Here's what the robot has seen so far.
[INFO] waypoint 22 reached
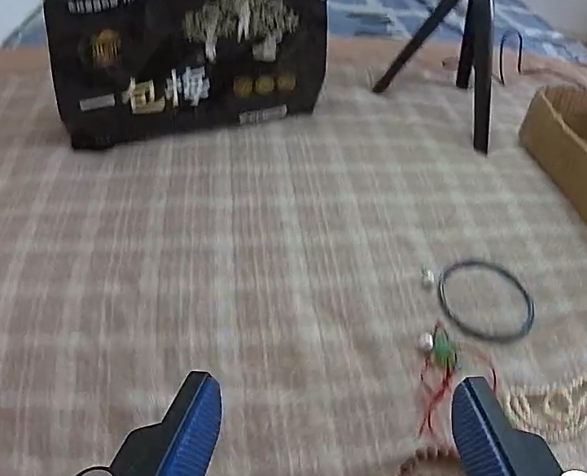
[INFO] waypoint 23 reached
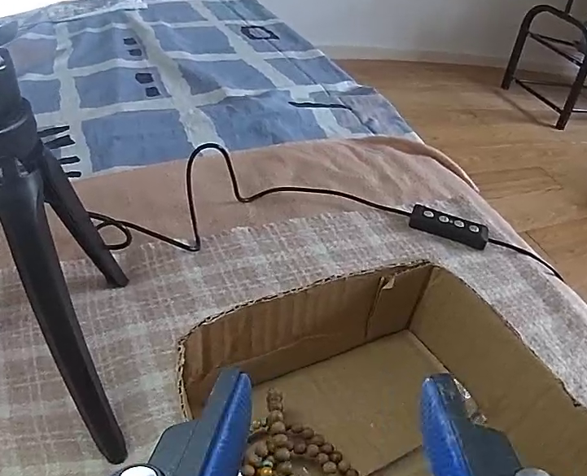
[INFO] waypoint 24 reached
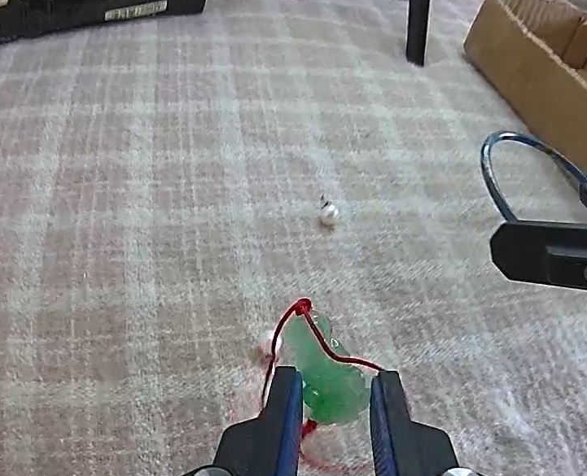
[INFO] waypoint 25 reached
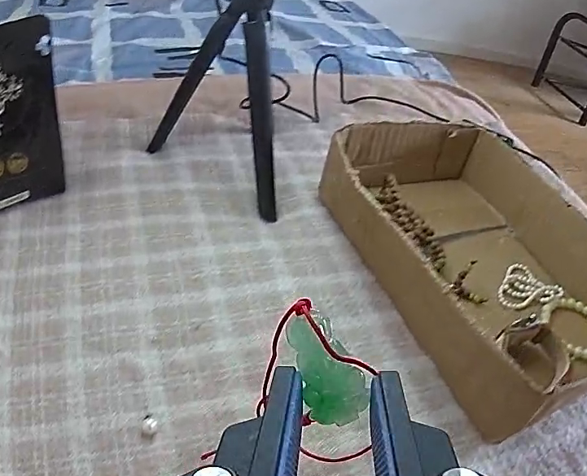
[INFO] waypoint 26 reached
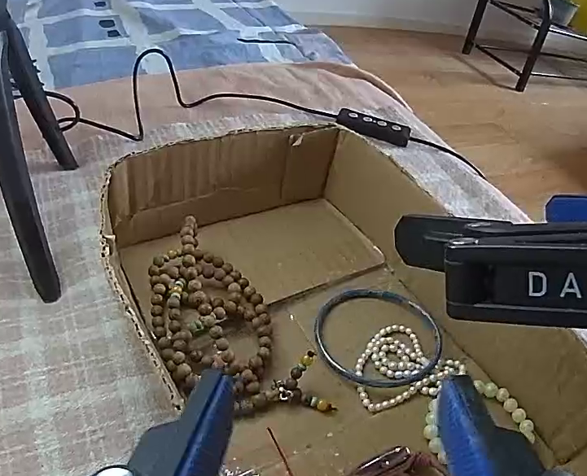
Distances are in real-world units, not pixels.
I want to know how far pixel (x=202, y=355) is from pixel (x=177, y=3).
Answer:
0.72 meters
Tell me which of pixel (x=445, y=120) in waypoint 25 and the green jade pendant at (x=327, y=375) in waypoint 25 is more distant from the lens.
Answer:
Pixel (x=445, y=120) in waypoint 25
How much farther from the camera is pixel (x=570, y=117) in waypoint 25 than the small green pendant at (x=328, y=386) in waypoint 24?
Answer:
1.58 meters
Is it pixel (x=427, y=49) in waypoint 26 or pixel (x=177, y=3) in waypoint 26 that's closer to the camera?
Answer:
Pixel (x=177, y=3) in waypoint 26
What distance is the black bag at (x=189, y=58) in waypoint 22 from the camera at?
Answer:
0.40 meters
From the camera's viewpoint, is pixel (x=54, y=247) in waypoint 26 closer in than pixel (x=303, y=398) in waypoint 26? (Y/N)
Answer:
N
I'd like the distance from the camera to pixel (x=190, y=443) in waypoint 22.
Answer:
0.10 meters
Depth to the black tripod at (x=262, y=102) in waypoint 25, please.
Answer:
0.38 meters
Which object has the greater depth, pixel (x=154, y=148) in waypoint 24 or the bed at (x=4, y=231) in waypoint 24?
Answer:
Pixel (x=154, y=148) in waypoint 24
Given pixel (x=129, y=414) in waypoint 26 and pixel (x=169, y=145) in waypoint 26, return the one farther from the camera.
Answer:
Pixel (x=169, y=145) in waypoint 26
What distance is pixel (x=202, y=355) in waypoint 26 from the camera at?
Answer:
0.24 meters
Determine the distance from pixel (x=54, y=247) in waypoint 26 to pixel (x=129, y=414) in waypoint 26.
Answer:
0.13 meters
